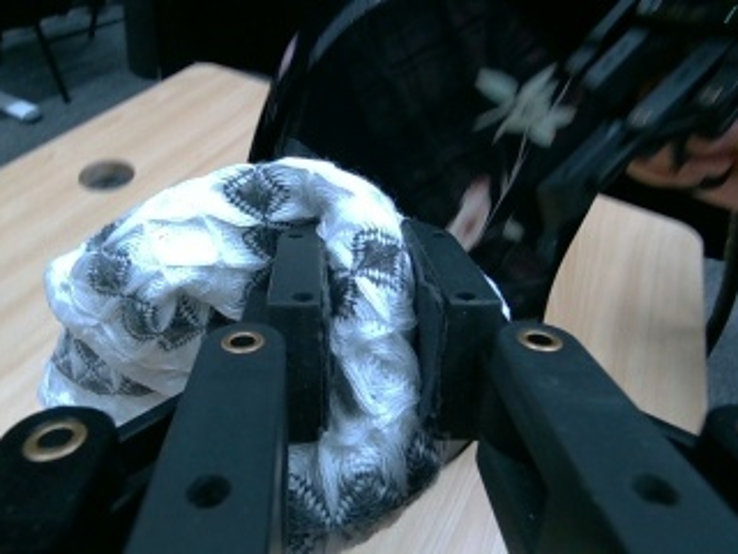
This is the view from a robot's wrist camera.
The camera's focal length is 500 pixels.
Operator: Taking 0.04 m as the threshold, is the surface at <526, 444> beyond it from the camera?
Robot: Yes.
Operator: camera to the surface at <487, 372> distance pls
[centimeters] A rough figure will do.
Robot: It's 8 cm away.
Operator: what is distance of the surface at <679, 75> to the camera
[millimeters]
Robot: 202 mm.
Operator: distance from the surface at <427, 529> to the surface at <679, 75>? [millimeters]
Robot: That's roughly 243 mm.
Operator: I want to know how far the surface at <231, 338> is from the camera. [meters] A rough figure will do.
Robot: Around 0.07 m.
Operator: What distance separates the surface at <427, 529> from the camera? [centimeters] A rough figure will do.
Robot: Roughly 27 cm from the viewpoint.
